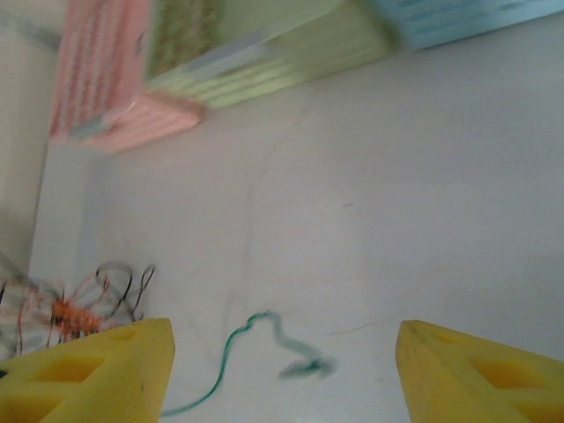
> Current distance from fingertips to the pink basket at x=124, y=109? A rough figure will do. Tell me briefly.
That's about 0.30m.
> You're looking through the wrist camera. How would you move to aim straight at the blue basket at x=427, y=22? A rough figure will do. Tell me briefly.
Roughly 0.09m right and 0.08m up.
> How far must the end effector move forward until its tips are level with the blue basket at x=427, y=22? A rough figure will do. Tell me briefly.
0.17m.
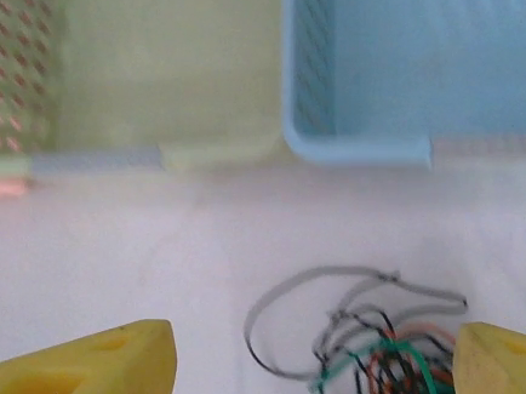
> Current distance from fingertips to the green basket at x=118, y=34? A rough figure will do. Tell me briefly.
That's about 0.32m.
> You're looking through the wrist camera. How would you move to aim straight at the blue basket at x=484, y=18? A rough figure will do. Tell me briefly.
Roughly 0.10m right and 0.03m up.
> How far must the end effector move forward until its tips are level with the blue basket at x=484, y=18? A rough figure will do. Tell me briefly.
0.23m.
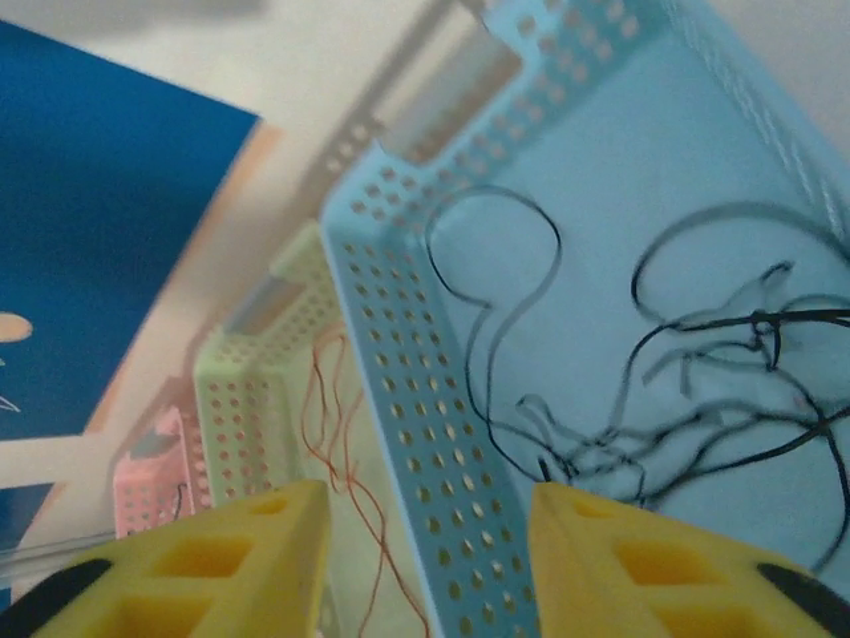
> Current distance from fingertips to the blue basket at x=639, y=118? A rough figure will do. Tell me briefly.
That's about 0.24m.
